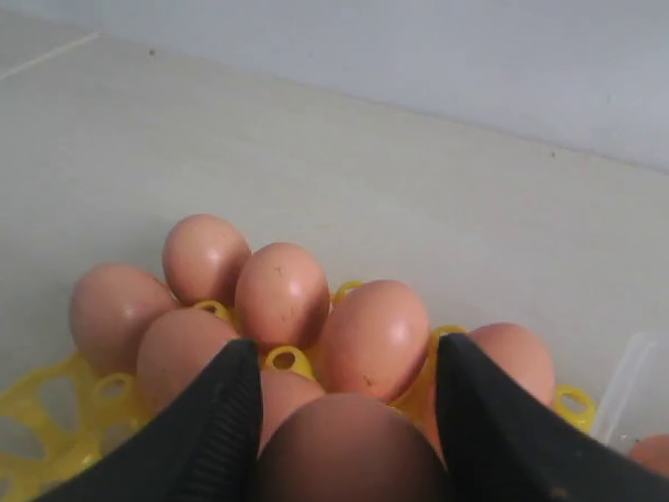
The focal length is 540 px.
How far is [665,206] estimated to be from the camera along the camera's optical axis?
1.083 ft

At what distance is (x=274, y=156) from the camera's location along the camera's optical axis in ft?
1.385

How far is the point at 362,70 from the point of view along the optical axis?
45.4 cm

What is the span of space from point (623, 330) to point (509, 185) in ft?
0.416

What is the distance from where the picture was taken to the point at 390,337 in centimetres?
20.3

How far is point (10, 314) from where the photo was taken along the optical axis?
0.330 metres

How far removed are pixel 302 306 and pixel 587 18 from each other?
0.251 meters

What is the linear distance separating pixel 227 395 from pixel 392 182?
303 mm

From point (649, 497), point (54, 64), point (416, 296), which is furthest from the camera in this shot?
point (54, 64)

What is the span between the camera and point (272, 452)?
76 millimetres

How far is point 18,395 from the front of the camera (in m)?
0.238

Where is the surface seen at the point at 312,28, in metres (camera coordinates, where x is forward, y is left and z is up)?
(0.457, 0.019, 0.190)

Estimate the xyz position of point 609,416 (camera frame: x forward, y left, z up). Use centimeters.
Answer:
(23.8, -11.8, -7.1)

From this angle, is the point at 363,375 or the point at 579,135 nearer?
the point at 363,375

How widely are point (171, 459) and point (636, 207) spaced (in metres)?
0.336

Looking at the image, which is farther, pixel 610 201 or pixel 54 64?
pixel 54 64

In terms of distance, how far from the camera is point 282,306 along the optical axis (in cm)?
23.0
